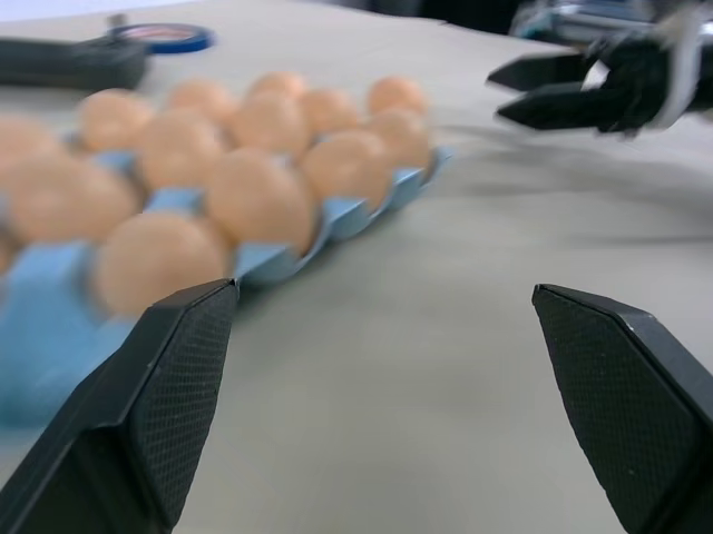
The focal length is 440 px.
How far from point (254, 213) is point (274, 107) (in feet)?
0.264

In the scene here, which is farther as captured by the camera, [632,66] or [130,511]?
[632,66]

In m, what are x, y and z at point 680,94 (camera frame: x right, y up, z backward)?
(0.196, 0.106, -0.260)

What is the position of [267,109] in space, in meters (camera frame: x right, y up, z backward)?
(-0.042, 0.078, -0.212)

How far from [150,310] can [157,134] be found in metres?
0.134

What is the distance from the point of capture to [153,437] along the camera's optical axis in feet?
0.200

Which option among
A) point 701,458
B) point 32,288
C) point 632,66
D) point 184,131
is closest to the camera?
point 701,458

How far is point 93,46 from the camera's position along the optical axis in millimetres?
364

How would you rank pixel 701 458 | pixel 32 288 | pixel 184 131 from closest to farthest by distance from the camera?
1. pixel 701 458
2. pixel 32 288
3. pixel 184 131

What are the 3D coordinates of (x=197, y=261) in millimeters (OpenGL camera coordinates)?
(-50, 2, -140)

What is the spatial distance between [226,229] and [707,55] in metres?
0.300

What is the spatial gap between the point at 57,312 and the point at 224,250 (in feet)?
0.177

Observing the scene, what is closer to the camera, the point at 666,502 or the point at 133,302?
the point at 666,502

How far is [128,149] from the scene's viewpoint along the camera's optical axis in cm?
20.0

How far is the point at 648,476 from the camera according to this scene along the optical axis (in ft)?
0.210

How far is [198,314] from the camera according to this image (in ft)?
0.256

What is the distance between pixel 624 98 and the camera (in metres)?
0.271

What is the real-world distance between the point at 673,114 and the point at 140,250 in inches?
12.08

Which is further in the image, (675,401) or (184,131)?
(184,131)

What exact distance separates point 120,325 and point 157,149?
0.269ft

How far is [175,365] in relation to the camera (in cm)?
6.8

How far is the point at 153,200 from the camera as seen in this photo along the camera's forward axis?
0.544ft

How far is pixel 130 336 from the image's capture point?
69mm
